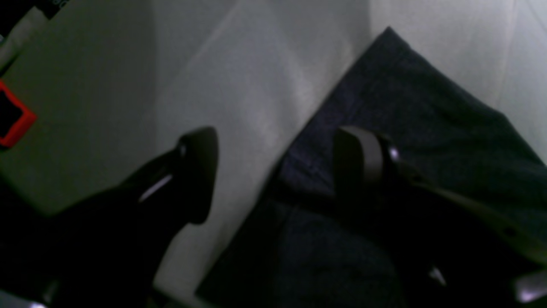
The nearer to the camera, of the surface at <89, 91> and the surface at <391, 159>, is the surface at <391, 159>.
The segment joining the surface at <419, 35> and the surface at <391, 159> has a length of 8.0 inches.
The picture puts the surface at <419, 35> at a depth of 8.6 inches.
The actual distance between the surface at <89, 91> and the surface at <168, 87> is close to 2.1 inches.
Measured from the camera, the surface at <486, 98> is 8.4 inches away.
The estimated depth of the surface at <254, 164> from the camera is 6.7 inches.
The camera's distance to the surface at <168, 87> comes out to 6.8 inches.
